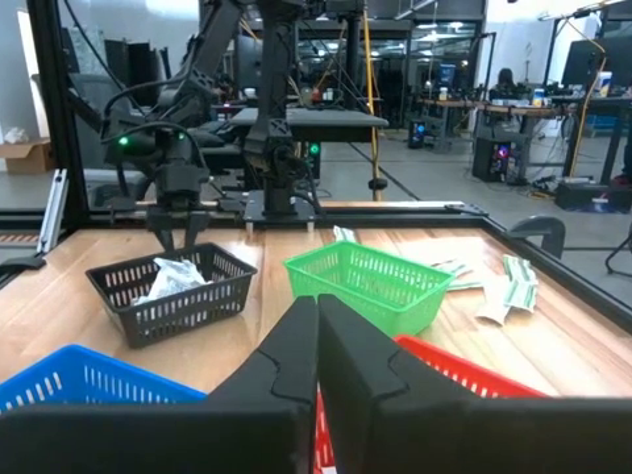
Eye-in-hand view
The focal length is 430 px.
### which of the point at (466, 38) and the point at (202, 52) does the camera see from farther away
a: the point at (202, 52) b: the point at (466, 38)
b

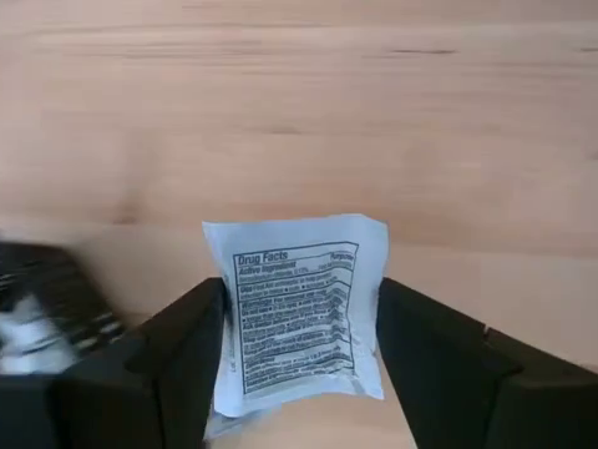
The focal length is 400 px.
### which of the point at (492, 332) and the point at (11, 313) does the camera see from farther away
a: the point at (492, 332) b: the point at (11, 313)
b

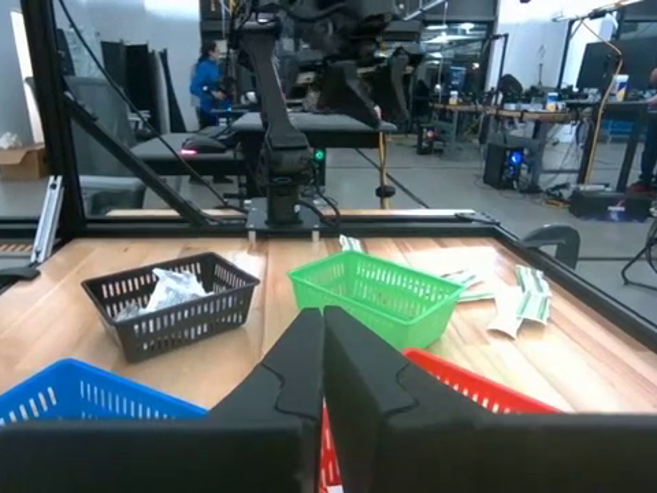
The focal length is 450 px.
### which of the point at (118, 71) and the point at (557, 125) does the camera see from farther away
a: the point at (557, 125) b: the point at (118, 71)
a

